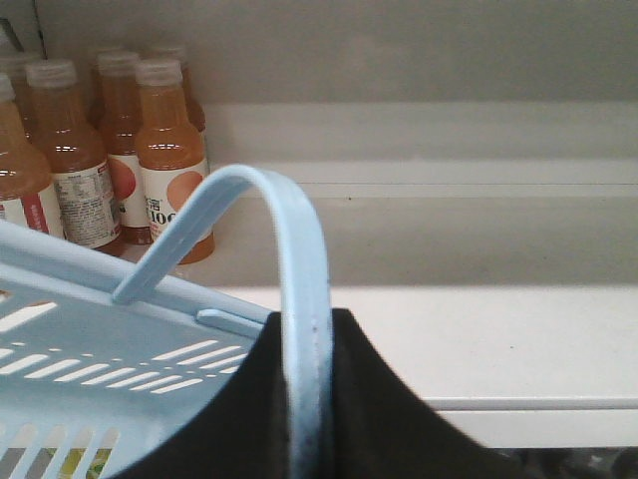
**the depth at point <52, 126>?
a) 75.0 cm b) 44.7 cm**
b

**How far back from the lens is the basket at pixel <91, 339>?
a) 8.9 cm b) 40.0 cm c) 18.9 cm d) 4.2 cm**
c

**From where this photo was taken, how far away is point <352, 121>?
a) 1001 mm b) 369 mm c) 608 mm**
c

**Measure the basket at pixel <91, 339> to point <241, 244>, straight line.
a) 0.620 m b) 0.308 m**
b

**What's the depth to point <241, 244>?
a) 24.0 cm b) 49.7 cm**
b

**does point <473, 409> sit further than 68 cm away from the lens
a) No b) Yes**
a

